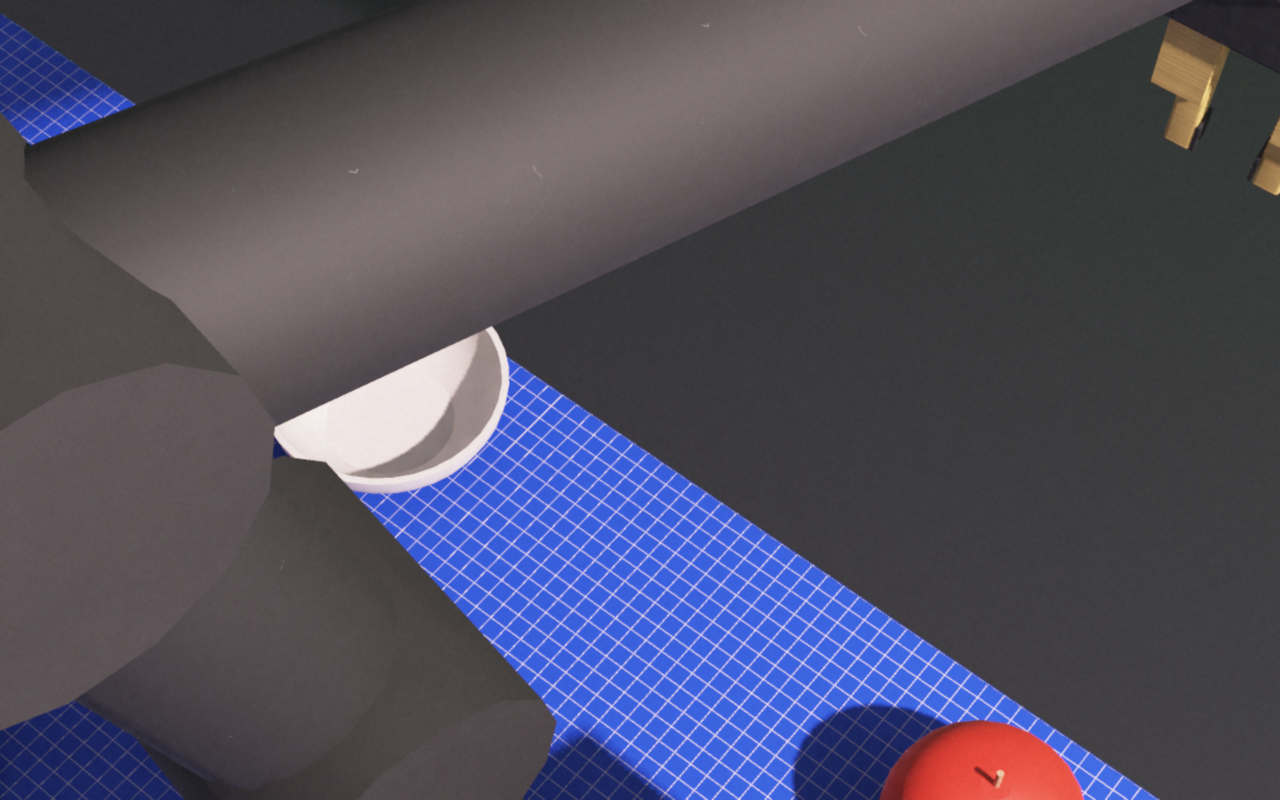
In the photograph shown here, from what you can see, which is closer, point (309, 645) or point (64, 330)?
point (64, 330)

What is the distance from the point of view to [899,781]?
0.840 metres

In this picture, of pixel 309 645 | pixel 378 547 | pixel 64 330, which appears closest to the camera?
pixel 64 330

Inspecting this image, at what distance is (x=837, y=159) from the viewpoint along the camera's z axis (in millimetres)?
584

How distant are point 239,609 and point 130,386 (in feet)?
0.459

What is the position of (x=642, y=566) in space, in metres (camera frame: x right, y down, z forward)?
(0.001, 0.071, 0.956)

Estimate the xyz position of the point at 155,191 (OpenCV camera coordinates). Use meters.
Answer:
(-0.104, -0.045, 0.478)

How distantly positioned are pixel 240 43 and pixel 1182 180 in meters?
0.821

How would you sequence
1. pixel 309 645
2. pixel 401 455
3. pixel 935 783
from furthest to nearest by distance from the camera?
1. pixel 401 455
2. pixel 935 783
3. pixel 309 645

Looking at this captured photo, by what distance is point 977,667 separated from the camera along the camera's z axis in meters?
1.622

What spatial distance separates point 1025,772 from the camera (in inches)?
32.54

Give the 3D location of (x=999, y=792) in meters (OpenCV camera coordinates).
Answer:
(0.132, 0.144, 0.820)

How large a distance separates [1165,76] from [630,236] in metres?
0.446

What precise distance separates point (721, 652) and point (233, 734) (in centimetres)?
35.3

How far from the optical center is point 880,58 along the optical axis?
563mm

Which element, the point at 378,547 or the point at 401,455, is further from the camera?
the point at 401,455

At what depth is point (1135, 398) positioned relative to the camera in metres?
1.758

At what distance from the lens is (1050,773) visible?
831 millimetres

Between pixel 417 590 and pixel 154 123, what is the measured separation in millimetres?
243

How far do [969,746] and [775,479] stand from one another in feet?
2.882

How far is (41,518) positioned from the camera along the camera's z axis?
1.471 ft

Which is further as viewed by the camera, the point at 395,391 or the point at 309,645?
the point at 395,391

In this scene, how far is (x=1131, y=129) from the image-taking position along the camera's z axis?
6.283 ft
